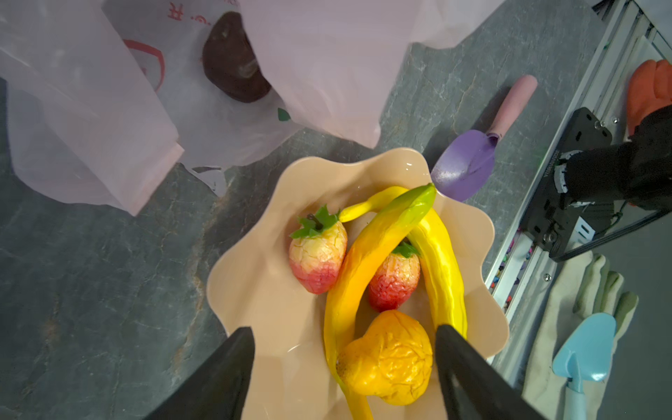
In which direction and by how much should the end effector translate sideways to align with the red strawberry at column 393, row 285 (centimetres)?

right: 5.0 centimetres

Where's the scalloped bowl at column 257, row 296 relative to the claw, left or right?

left

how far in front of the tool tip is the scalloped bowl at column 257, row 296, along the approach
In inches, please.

3.2 inches

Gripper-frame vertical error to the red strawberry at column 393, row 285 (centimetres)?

down: 6.7 centimetres

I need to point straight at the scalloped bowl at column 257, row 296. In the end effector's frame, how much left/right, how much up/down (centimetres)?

left: 6.7 centimetres, down: 6.2 centimetres

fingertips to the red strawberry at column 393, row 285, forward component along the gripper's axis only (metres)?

0.099 metres

